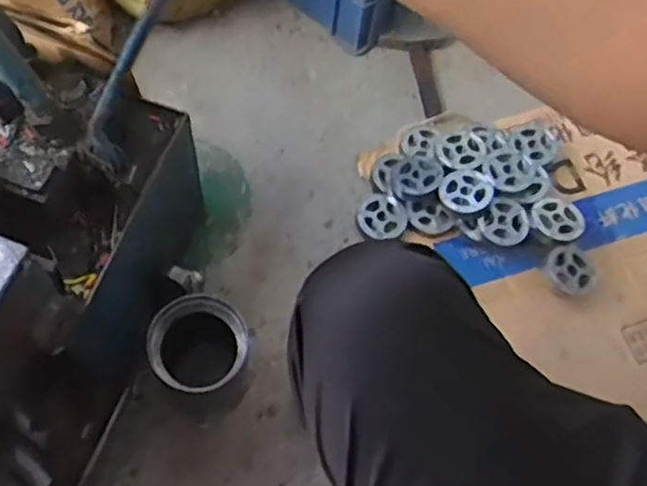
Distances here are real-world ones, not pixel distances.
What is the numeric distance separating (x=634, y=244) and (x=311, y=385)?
735 mm

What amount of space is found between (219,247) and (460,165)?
1.309 feet

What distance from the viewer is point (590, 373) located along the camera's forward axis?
1.109 m

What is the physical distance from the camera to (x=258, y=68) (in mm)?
1212

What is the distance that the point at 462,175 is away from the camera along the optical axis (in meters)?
1.094

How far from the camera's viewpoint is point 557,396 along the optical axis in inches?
21.78

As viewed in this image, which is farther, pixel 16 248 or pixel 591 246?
pixel 591 246

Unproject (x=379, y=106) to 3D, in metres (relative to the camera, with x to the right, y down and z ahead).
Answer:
(0.098, -0.241, 1.241)

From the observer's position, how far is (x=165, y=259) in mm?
933

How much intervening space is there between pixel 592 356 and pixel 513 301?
14.0 cm

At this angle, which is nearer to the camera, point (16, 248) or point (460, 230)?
point (16, 248)

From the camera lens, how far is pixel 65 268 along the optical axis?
77.2 cm

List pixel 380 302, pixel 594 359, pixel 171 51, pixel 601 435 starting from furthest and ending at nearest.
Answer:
1. pixel 171 51
2. pixel 594 359
3. pixel 601 435
4. pixel 380 302

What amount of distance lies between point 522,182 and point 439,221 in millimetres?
143

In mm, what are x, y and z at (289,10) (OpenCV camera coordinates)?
(-64, -434, 1306)

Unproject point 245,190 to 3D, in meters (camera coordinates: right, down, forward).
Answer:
(-0.127, -0.085, 1.134)

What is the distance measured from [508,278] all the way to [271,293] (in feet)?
1.228

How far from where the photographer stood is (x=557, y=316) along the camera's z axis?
1.106 m

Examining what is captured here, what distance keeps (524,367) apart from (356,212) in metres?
0.595

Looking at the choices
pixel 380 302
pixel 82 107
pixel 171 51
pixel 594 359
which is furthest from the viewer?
pixel 171 51

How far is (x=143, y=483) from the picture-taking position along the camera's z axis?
92.6 centimetres

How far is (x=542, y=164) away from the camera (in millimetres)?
1111

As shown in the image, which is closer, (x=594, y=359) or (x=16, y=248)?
(x=16, y=248)
